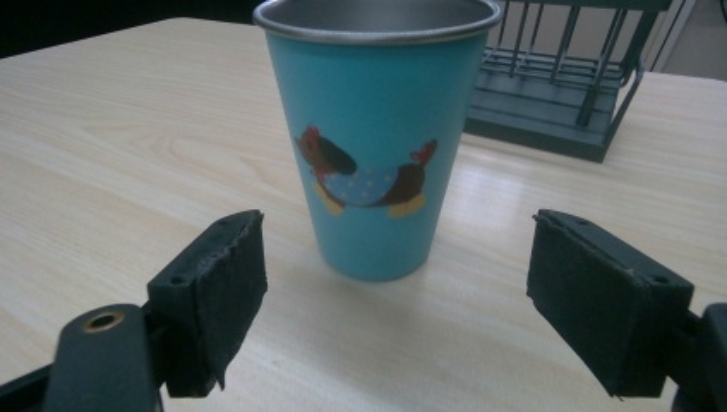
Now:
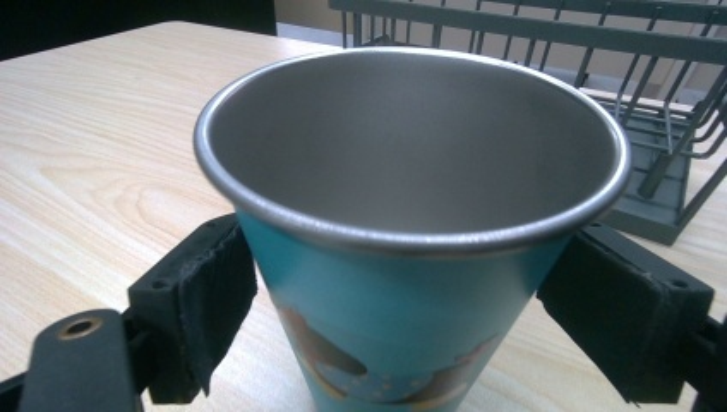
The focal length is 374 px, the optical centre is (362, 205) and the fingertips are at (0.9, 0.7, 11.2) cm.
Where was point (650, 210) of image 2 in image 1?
[585, 135]
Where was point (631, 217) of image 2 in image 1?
[572, 142]
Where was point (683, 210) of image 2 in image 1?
[607, 133]
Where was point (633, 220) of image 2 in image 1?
[573, 144]
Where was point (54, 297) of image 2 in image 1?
[115, 207]
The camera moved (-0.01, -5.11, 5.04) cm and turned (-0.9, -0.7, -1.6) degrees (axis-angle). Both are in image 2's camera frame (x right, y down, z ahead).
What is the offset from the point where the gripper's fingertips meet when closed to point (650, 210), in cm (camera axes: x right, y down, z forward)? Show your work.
Same point in image 1: (585, 135)
Lens distortion: small
Without the rotation = (585, 135) rotated by (0.9, 0.7, 1.6) degrees = (594, 135)
Disparity in y = 135 − 210 = -75 px
Pixels from centre = 135 − 205 = -70 px
Depth = (focal length × move down − pixels from centre × move ahead) ÷ disparity = (374 × (-5.11) − (-70) × 5.04) ÷ (-75) = (-1911.14 − (-352.8)) ÷ (-75) = -1558.34 ÷ (-75) = 20.8 cm
Right of the camera ≈ 16.2 cm
Down from the camera ≈ 0.3 cm
Offset = (right, down, depth) − fingertips = (16.2, 0.3, 20.8) − (0.9, 0.7, 11.2) = (15.3, -0.4, 9.6) cm
Between the fingers? no
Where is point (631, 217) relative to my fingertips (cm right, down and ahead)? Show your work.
Same point in image 1: (572, 142)
Lens distortion: small
Without the rotation = (572, 142) rotated by (0.9, 0.7, 1.6) degrees = (580, 141)
Disparity in y = 141 − 217 = -76 px
Pixels from centre = 141 − 205 = -64 px
Depth = (focal length × move down − pixels from centre × move ahead) ÷ disparity = (374 × (-5.11) − (-64) × 5.04) ÷ (-76) = (-1911.14 − (-322.56)) ÷ (-76) = -1588.58 ÷ (-76) = 20.9 cm
Right of the camera ≈ 15.2 cm
Down from the camera ≈ 0.7 cm
Offset = (right, down, depth) − fingertips = (15.2, 0.7, 20.9) − (0.9, 0.7, 11.2) = (14.3, 0.0, 9.7) cm
Between the fingers? no
